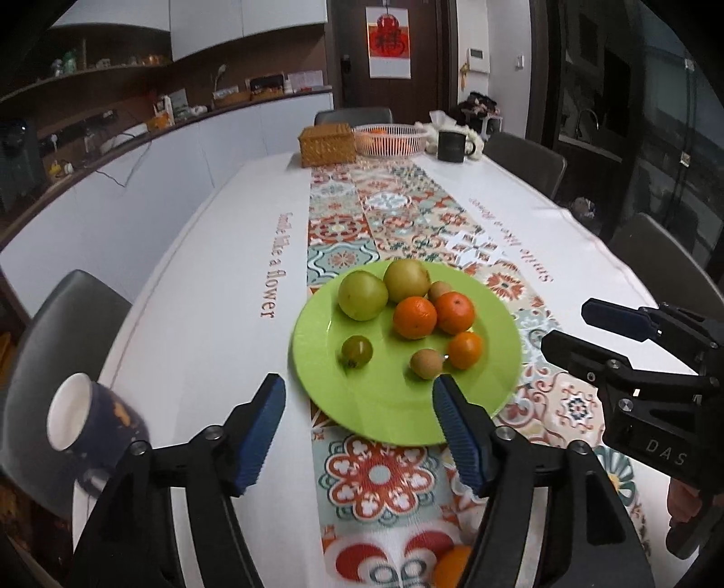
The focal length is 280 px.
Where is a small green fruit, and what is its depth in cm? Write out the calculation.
Pixel: (356, 351)
Endpoints: (352, 368), (361, 336)
Size in pixels = √((361 − 352)² + (368 − 336)²) = 33 px
Real size ≈ 2.9 cm
Distance = focal length × real size / size in pixels = 280 × 2.9 / 33 = 24.6 cm
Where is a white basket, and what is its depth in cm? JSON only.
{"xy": [390, 139], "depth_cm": 69.0}
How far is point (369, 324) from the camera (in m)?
0.277
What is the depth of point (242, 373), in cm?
24.8
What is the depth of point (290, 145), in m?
1.527
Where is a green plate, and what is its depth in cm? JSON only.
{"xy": [389, 416], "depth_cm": 19.9}
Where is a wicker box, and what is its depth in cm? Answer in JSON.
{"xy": [327, 145], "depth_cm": 66.5}
